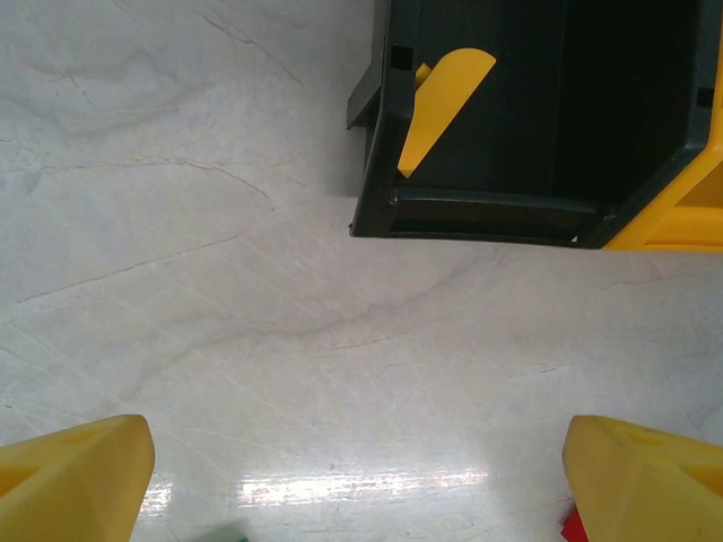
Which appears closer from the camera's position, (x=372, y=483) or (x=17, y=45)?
(x=17, y=45)

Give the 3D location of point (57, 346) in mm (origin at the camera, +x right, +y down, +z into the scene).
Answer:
(-133, 33, 197)

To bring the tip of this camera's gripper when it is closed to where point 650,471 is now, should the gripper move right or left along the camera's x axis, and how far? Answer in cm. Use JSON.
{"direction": "right", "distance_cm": 4.5}

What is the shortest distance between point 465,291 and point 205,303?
130mm

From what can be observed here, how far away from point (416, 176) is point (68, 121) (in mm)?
157

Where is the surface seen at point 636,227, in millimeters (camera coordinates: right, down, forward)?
(124, -20, 194)

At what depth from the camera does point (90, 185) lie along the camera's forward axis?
0.633 feet

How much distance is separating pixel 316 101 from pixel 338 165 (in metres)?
0.031

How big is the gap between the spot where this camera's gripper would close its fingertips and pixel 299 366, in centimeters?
12.9

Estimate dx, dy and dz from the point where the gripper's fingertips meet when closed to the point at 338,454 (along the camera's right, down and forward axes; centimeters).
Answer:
(-0.9, 5.8, 13.4)

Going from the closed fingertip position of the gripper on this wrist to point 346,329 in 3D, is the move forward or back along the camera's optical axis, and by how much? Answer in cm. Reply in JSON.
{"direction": "forward", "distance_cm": 12.8}

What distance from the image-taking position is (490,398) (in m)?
0.240

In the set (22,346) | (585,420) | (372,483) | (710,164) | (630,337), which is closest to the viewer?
(585,420)

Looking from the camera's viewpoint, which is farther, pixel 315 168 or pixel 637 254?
pixel 637 254

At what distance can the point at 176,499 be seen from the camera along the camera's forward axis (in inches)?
8.40

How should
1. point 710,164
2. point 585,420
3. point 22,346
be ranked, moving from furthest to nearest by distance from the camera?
point 22,346, point 710,164, point 585,420

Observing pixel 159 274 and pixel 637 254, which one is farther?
pixel 637 254

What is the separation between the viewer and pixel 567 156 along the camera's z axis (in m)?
0.219

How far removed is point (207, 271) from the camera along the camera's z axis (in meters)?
0.206

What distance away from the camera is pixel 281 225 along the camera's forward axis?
8.28 inches

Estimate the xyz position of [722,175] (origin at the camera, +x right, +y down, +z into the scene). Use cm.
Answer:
(17.4, -4.6, 20.8)

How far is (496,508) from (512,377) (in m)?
0.076

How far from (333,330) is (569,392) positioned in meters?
0.141

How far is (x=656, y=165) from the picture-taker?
168mm

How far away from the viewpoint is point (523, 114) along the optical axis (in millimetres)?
224

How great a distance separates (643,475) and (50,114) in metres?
0.234

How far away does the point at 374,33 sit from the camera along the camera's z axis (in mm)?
203
